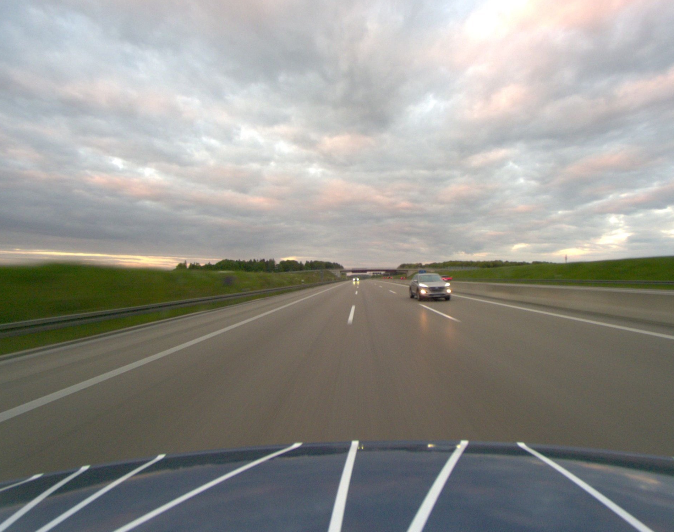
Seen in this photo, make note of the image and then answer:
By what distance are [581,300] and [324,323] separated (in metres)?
9.49

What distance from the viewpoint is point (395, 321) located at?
11194 mm

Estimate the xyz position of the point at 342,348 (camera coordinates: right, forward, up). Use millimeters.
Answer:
(164, 7391, -1911)

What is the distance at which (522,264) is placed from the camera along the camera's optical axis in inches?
2562

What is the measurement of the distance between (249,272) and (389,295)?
1880 centimetres

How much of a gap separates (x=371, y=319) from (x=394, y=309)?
11.3ft

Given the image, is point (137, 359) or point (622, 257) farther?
point (622, 257)

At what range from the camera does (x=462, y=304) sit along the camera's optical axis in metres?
16.4

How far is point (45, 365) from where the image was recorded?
7.07 metres

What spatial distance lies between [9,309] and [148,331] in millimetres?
3887

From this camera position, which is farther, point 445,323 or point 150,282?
point 150,282

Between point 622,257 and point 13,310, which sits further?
point 622,257

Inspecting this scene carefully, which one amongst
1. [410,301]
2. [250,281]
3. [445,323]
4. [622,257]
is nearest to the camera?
[445,323]

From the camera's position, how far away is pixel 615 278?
36125 mm

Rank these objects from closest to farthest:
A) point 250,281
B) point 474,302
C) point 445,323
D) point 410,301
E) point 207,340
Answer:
point 207,340
point 445,323
point 474,302
point 410,301
point 250,281

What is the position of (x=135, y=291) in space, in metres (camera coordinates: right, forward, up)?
(-9.81, 16.46, -1.30)

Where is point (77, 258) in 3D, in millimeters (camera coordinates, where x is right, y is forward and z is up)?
(-11380, 15041, 283)

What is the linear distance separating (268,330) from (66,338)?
18.4 ft

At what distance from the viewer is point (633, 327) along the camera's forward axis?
8326 mm

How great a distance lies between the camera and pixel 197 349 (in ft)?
26.4

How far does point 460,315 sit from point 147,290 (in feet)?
51.2

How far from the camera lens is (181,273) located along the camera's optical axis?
2284 cm

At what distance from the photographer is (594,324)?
29.8ft
